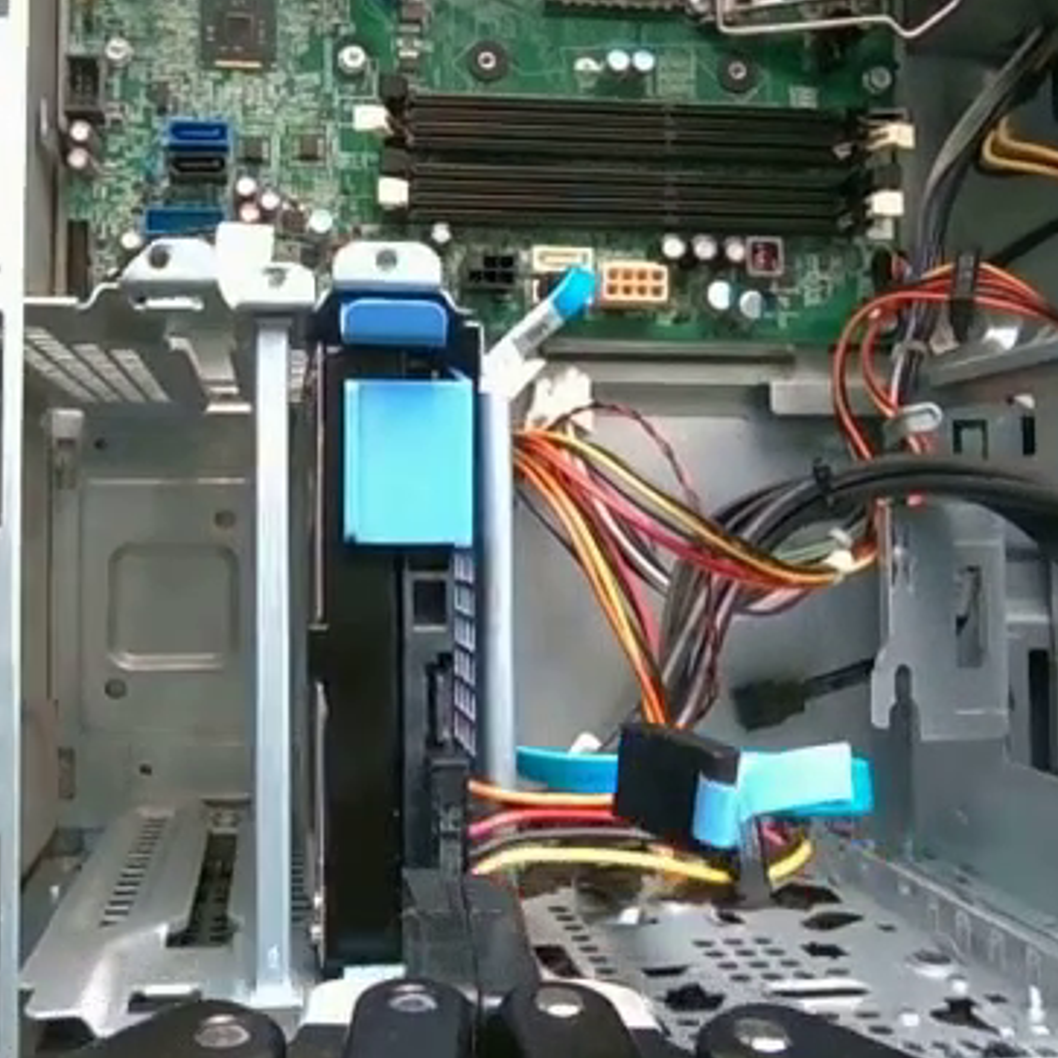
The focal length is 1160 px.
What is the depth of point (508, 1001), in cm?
11.6
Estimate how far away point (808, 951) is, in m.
0.258
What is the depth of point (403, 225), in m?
0.327
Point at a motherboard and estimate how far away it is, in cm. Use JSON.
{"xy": [380, 1], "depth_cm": 33.0}
